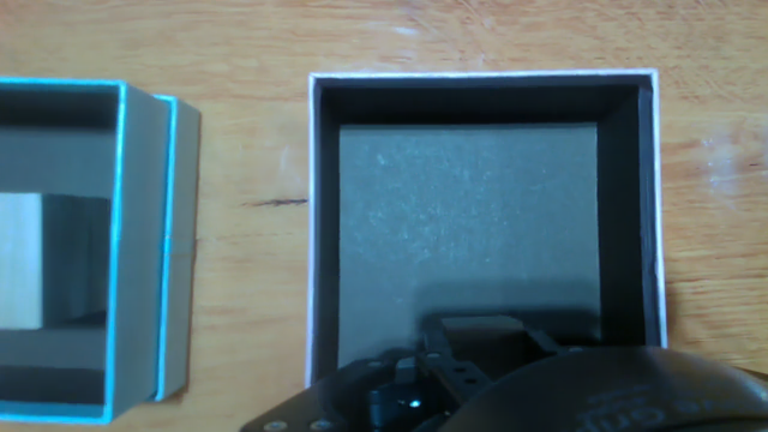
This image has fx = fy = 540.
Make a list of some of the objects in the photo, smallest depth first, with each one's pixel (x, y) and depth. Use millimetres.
1. white block: [21, 214]; 241 mm
2. black square box: [533, 197]; 294 mm
3. teal box: [99, 180]; 303 mm

